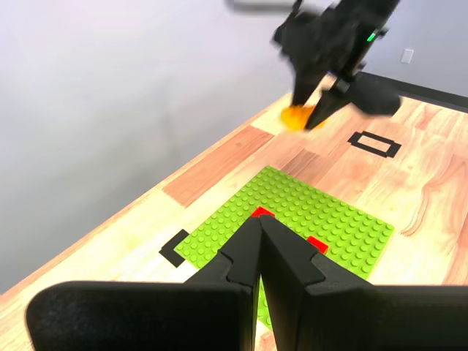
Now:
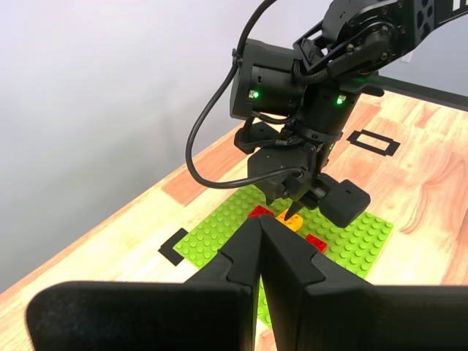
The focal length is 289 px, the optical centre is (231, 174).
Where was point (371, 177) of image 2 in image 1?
[372, 179]
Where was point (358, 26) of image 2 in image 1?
moved
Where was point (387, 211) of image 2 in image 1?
[388, 213]
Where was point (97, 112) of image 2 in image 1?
[98, 112]
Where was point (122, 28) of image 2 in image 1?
[123, 29]
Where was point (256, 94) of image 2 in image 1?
moved
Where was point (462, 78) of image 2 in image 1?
[463, 79]
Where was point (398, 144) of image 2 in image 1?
[399, 146]
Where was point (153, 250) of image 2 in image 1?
[154, 251]
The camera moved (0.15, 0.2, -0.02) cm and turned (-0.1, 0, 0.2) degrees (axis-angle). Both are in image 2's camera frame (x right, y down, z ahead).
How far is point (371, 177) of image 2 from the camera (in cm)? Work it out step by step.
In image 1: (372, 179)
Lens distortion: small
Corrected for the turn = (372, 179) rotated by (0.1, 0, -0.2) degrees = (372, 178)
Parallax in x = 372 - 371 = 1 px, too small to triangulate
Depth ≈ 55.0 cm
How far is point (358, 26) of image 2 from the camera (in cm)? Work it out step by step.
In image 1: it moved, so can't triangulate
Depth ≈ 26.2 cm
